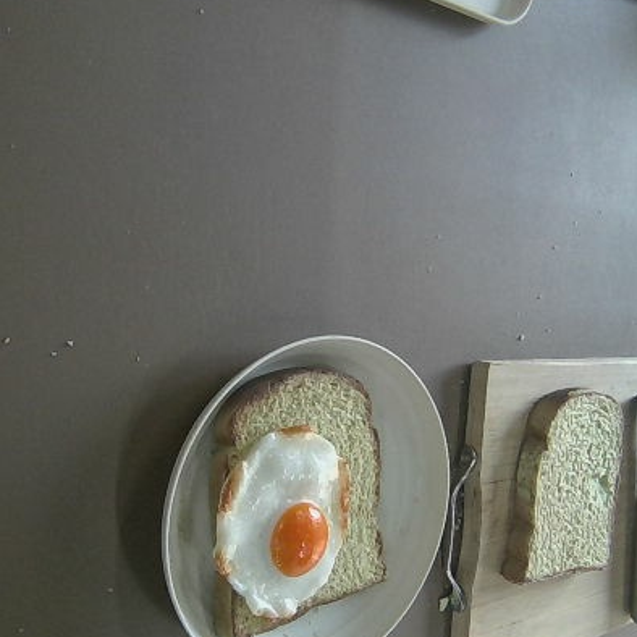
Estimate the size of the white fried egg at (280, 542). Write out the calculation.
Real size ≈ 10.1 cm
Endpoints: (277, 617), (286, 429)
Size in pixels = √((286 - 277)² + (617 - 429)²) = 188 px
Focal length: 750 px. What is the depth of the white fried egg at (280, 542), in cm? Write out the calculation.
Depth = focal length · real size / size in pixels = 750 · 10.1 / 188 = 40.3 cm
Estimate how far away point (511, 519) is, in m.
0.54
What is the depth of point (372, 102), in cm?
44.2
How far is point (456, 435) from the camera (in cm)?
52.1
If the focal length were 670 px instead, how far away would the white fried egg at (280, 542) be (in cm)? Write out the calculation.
Depth = focal length · real size / size in pixels = 670 · 10.1 / 188 = 36.0 cm
